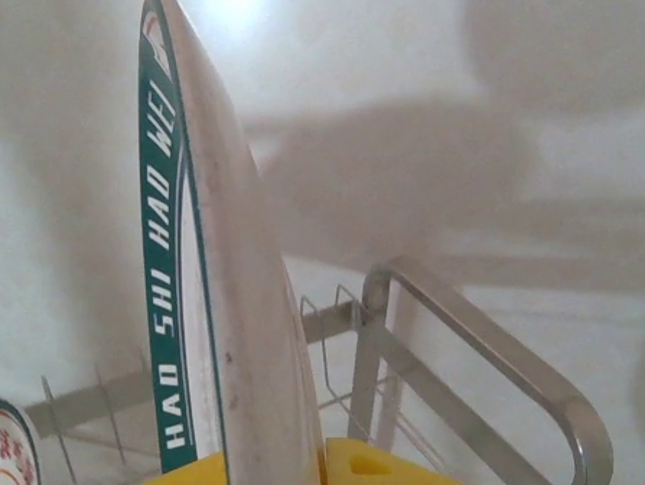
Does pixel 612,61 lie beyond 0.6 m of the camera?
No

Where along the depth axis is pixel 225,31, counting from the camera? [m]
0.409 m

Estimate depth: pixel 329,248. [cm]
49.6 cm

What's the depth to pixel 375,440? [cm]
62.5 cm

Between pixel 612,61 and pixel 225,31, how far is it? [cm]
26.4 cm

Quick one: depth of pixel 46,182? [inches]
20.4 in

